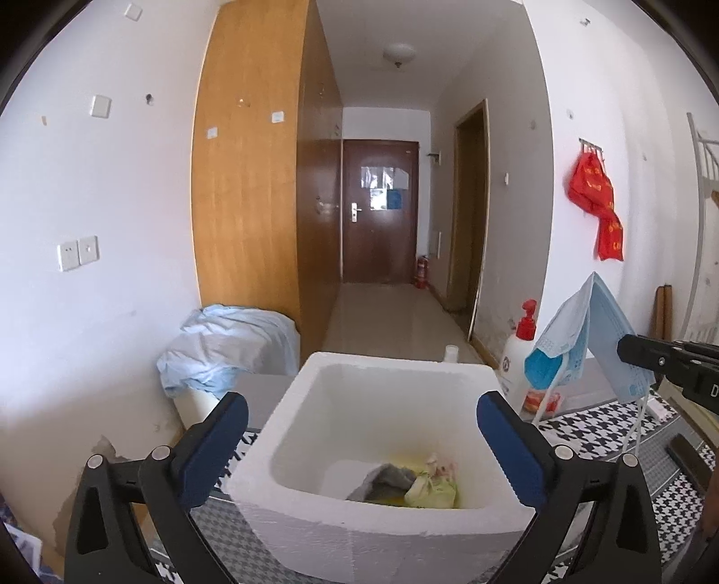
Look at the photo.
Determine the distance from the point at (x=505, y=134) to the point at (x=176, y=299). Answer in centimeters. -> They're about 218.1 cm apart.
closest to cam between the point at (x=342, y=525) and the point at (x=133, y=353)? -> The point at (x=342, y=525) is closest.
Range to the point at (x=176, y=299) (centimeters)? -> It's roughly 112.8 cm from the lens.
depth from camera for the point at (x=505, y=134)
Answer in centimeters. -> Roughly 136.9 cm from the viewpoint.
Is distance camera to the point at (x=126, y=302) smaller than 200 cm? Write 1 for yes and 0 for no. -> 1
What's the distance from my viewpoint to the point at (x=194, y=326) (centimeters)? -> Its depth is about 118.6 cm.
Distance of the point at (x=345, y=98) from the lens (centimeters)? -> About 270.6 cm from the camera.
